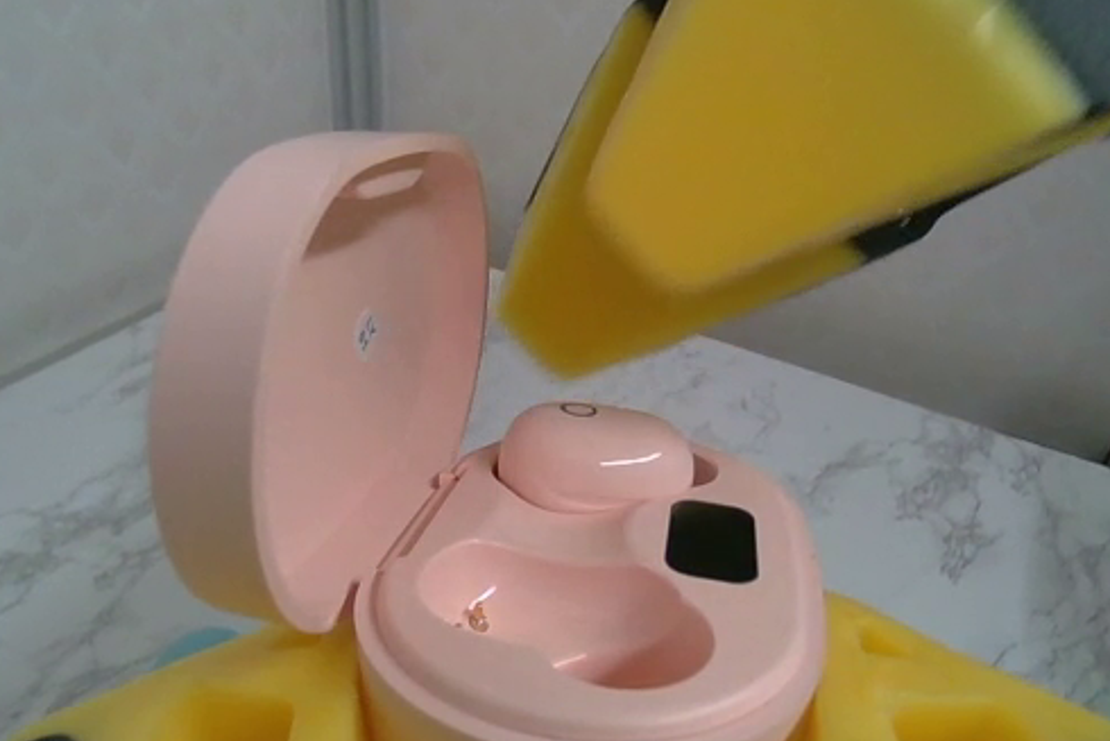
Prompt: Need the salmon-pink earbud's length.
Response: around 21 mm

Prompt: I want to know how far the lid is from the camera.
Response: around 81 mm

Prompt: The salmon-pink earbud is how far from the camera?
Response: around 92 mm

